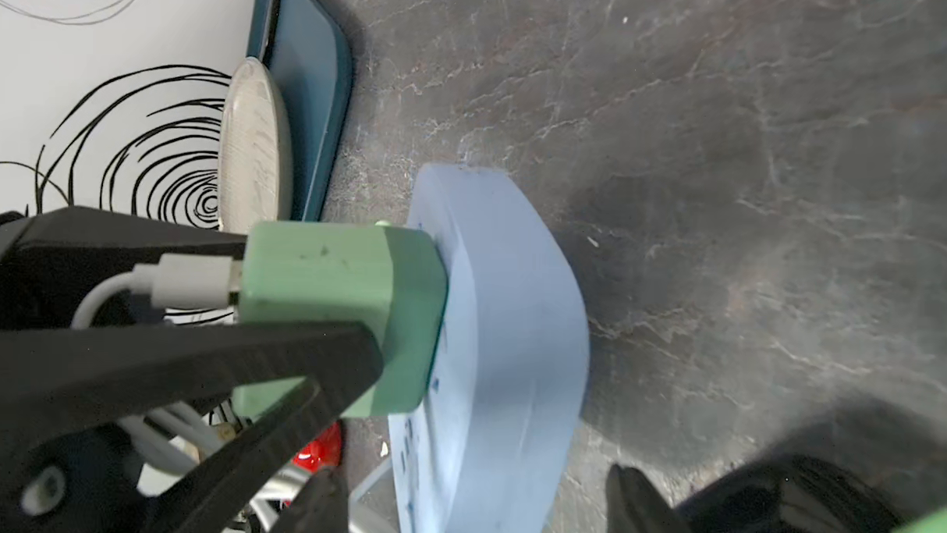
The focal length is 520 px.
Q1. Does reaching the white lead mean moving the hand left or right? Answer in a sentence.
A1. It's left for the white lead.

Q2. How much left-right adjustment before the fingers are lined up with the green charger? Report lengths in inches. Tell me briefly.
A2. Best guess: 1.2 inches to the left.

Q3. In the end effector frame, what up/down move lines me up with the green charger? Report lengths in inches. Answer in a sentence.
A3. That's 0.8 inches up, gripper frame.

